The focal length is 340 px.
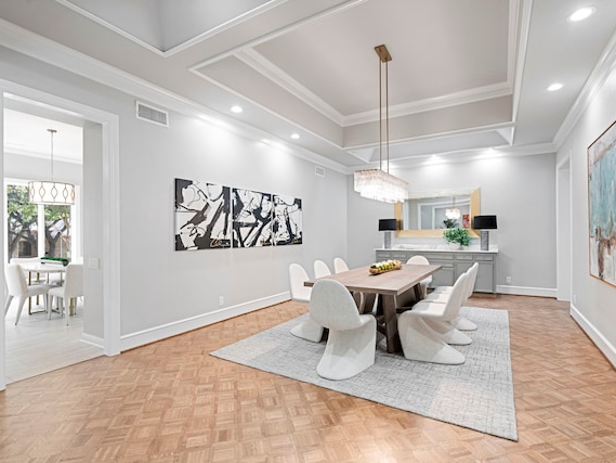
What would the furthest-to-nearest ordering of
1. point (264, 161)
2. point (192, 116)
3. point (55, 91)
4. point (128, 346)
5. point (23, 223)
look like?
1. point (23, 223)
2. point (264, 161)
3. point (192, 116)
4. point (128, 346)
5. point (55, 91)

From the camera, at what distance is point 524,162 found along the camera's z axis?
6.25 metres

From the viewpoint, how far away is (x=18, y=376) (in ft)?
9.70

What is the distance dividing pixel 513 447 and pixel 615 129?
8.57ft

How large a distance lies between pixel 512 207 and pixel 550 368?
4.11 metres

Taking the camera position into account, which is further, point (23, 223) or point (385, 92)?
point (23, 223)

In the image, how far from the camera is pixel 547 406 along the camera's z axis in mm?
2344

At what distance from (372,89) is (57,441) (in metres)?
4.99

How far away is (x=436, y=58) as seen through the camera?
400cm

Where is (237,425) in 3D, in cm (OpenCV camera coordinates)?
(-45, 125, 219)

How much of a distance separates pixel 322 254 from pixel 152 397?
4812 millimetres

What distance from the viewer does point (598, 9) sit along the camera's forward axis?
230cm

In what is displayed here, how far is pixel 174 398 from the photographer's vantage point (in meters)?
2.56

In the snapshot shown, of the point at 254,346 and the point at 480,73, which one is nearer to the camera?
the point at 254,346

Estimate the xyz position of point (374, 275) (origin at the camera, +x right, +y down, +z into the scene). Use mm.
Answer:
(771, 516, 3932)

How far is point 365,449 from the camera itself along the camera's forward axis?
192 centimetres

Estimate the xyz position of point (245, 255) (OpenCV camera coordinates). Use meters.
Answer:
(-0.95, 0.36, 5.16)

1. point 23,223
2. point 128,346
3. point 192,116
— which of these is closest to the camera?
point 128,346

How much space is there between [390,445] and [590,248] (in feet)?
10.3

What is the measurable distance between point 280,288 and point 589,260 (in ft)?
13.9

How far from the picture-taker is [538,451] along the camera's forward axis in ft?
6.11

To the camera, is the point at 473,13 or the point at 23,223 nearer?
the point at 473,13

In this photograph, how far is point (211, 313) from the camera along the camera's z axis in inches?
180
